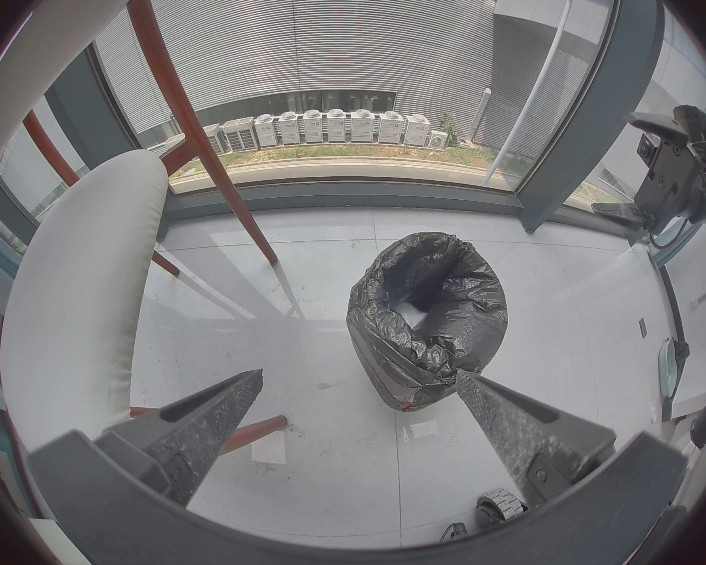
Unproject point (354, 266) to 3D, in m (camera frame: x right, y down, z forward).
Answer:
(0.005, -0.045, 0.577)

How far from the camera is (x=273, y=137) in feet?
1.654

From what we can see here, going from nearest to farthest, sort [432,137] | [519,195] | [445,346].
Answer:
[445,346] → [432,137] → [519,195]

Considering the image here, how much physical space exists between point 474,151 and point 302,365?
0.839m

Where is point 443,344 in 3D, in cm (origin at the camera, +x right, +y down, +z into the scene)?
(12.2, 8.4, 25.7)

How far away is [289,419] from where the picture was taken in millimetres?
409

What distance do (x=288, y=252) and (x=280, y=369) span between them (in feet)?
1.067

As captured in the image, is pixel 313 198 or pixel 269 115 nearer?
pixel 269 115

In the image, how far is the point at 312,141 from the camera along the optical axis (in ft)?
1.749

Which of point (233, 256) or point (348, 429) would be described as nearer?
point (348, 429)

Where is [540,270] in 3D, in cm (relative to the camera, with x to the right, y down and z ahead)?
(70.5, -4.0, 60.8)

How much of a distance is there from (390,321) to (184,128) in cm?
35.5

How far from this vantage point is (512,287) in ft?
1.880

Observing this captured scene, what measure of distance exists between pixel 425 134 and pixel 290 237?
0.525 m

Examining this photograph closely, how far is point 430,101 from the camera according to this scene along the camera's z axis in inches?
16.57

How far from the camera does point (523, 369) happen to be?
466 millimetres

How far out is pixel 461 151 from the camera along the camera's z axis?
56.7cm

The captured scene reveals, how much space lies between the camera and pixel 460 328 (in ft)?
0.874

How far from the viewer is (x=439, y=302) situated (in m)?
0.363

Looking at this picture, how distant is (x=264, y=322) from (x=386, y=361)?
1.191 ft

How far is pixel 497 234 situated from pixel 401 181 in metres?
0.411

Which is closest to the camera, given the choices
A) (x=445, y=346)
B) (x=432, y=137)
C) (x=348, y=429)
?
(x=445, y=346)
